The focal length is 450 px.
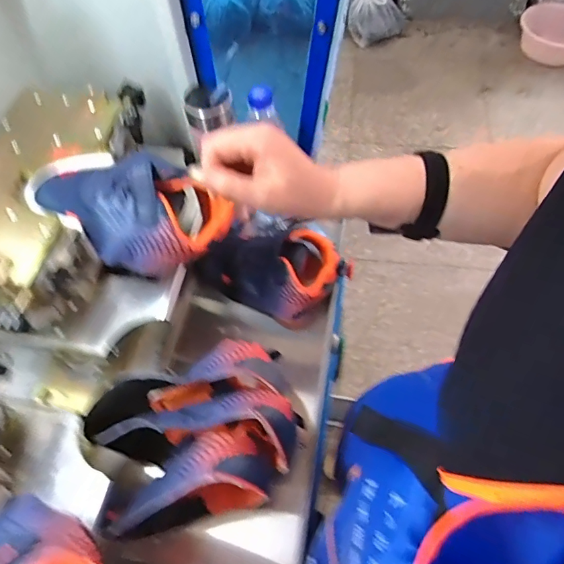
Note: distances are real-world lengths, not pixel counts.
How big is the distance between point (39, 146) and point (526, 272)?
52.8cm

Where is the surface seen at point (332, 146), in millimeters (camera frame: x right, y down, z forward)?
(220, -594, 1967)

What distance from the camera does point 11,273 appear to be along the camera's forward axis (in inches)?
16.75

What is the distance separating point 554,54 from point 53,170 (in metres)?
2.520

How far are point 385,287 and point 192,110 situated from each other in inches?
45.50

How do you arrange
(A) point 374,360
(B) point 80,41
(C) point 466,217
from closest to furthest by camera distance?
(C) point 466,217
(B) point 80,41
(A) point 374,360

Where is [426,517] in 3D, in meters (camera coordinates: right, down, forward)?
(0.096, 0.156, 0.297)

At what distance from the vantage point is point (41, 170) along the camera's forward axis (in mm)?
511

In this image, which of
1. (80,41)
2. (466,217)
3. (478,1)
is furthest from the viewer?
(478,1)

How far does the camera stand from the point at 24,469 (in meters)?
0.433

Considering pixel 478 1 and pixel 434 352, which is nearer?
pixel 434 352

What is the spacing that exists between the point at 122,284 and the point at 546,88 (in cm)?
226.2

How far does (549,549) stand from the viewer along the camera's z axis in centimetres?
17.6

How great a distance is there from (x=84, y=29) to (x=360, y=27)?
227.2cm

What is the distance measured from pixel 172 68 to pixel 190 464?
0.488 metres

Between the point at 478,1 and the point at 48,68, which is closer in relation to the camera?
the point at 48,68

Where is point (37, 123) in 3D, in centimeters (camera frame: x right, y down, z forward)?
(-29.8, -19.4, 54.6)

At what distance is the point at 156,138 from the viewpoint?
704mm

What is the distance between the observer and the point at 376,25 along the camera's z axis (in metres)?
2.459

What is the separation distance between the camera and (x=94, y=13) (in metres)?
0.557

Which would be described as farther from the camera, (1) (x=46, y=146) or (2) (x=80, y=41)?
(2) (x=80, y=41)

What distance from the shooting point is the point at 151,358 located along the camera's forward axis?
61.7 centimetres

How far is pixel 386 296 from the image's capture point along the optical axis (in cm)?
157.3
